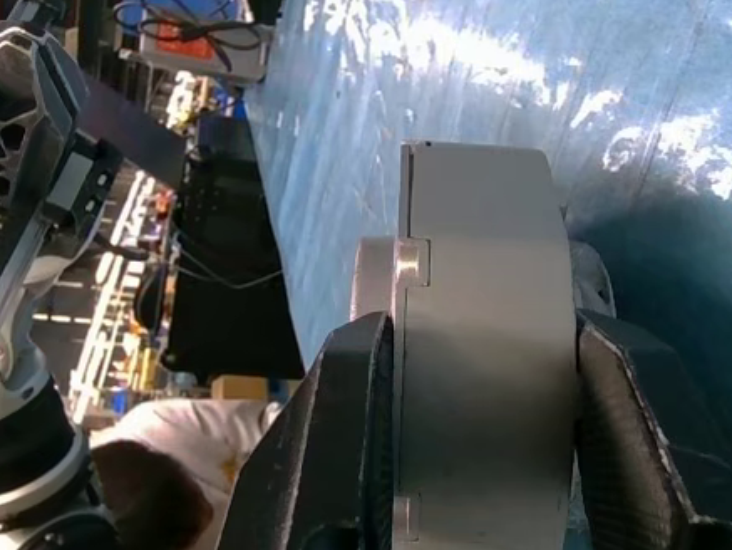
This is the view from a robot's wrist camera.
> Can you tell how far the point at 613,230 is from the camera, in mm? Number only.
135
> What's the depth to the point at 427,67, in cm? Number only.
26.8
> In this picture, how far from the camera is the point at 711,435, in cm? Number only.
6.4
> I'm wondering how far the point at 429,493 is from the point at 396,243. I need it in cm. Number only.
3.3
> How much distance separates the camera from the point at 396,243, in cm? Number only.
9.2
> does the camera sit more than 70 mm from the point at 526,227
yep
